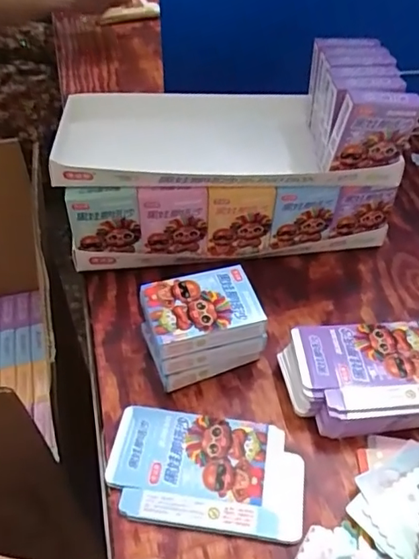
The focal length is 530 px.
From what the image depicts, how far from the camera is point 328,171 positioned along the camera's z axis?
0.483 meters

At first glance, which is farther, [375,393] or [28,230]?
[28,230]

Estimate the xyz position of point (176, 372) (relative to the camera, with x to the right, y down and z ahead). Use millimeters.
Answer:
(-27, 77, 452)

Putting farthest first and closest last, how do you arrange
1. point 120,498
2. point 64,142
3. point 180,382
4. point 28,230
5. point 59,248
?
point 59,248 → point 28,230 → point 64,142 → point 180,382 → point 120,498

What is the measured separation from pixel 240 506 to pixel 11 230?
51.5 cm

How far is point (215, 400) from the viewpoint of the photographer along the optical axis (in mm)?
463

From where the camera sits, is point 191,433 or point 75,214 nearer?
point 191,433

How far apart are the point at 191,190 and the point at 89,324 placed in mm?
162

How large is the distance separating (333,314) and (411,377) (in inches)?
4.40

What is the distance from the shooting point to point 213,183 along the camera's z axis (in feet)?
1.609

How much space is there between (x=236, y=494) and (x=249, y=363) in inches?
4.68

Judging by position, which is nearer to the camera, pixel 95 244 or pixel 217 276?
pixel 217 276

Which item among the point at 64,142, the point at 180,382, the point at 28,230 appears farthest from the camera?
the point at 28,230

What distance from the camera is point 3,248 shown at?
2.520ft

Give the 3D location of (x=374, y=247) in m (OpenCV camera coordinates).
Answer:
(0.185, -0.036, 0.584)

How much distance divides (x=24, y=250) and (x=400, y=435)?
0.573 m

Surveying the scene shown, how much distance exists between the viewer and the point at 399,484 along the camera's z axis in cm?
40.2

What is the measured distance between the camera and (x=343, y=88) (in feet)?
1.533

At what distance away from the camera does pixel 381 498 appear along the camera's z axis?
1.294 ft

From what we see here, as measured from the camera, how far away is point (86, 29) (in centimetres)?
98.7

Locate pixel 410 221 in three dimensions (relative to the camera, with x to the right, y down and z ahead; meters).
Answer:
(0.238, -0.069, 0.611)

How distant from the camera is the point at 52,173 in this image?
478 mm

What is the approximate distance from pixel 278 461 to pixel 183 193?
0.827 feet
